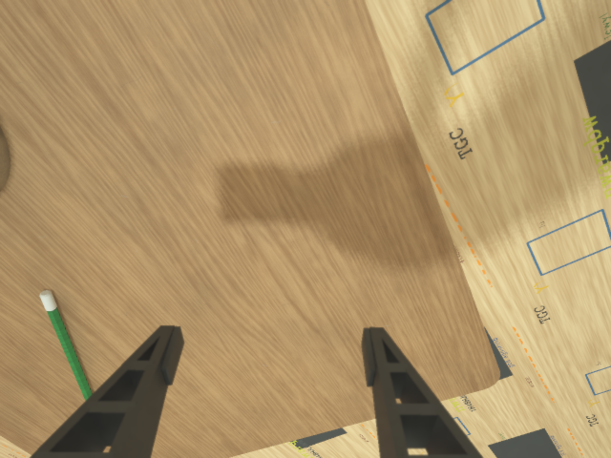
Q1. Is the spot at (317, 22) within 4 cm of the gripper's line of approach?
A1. nope

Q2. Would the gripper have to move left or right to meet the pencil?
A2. left

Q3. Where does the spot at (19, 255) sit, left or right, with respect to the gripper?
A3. left

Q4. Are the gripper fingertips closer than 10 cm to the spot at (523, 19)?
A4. nope

